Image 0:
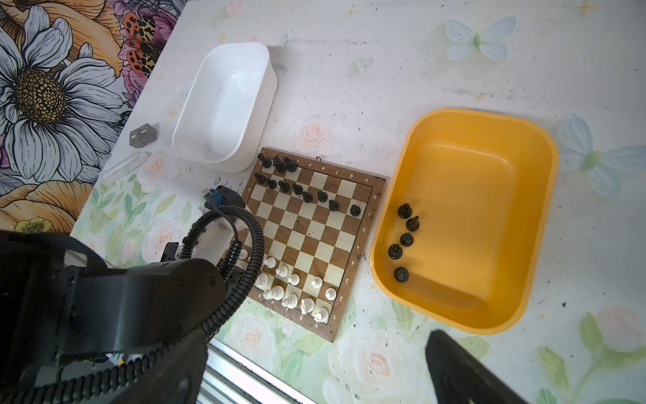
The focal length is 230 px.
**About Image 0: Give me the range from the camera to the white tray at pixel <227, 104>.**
20.0 in.

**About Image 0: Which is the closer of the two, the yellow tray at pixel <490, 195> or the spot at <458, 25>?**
The yellow tray at pixel <490, 195>.

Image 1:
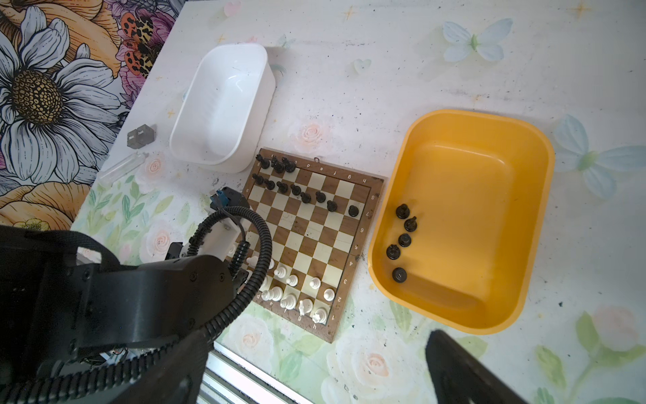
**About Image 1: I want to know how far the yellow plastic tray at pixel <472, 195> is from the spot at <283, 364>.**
14.3 in.

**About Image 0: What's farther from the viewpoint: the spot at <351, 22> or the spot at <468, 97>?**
The spot at <351, 22>.

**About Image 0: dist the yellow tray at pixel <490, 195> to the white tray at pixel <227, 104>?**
20.7 in.

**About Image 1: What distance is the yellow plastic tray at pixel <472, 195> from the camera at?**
12.7 in.

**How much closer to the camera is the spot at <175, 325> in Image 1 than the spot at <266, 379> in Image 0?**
8.5 in.

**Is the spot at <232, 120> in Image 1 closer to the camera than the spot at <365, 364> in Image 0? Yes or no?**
No.

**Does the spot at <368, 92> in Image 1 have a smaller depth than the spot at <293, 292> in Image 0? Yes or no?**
No.

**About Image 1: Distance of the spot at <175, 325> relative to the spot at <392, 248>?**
10.8 in.

